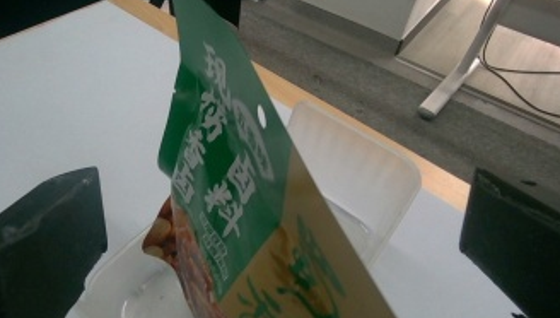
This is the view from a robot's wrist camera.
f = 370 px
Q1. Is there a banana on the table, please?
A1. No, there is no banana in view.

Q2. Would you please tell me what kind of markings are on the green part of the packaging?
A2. It has pale, silvery-white Chinese characters printed on it.

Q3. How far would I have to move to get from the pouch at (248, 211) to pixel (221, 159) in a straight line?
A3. 0.03 m.

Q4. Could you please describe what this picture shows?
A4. A green and gold food packet with pale Asian characters stands in front of white plastic trays on a light tabletop, with dark gripper fingers at either side.

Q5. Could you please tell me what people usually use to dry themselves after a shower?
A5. A towel

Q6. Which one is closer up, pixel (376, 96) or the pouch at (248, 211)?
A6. The pouch at (248, 211).

